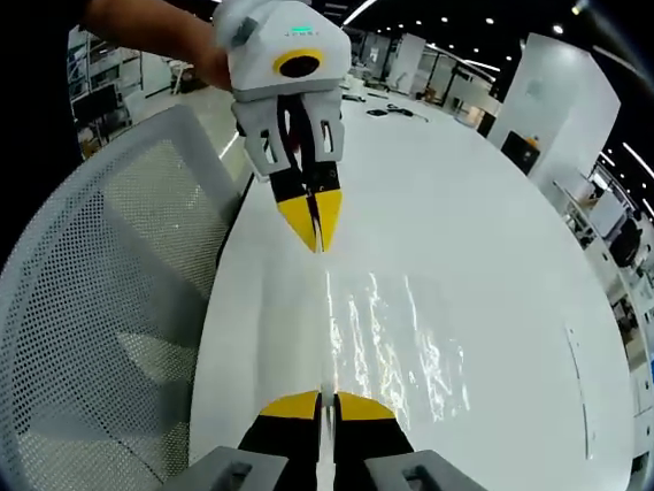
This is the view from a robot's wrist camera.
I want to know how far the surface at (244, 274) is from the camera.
24.5 cm
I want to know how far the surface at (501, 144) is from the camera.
206.9 cm
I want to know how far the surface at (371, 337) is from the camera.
22.2 cm
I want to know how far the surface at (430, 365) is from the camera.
21.0 cm
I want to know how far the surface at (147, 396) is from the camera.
12.8 cm
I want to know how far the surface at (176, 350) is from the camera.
18.3 cm
